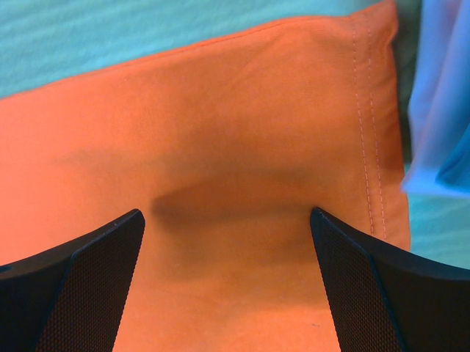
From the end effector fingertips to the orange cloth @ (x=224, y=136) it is 1.6 inches.
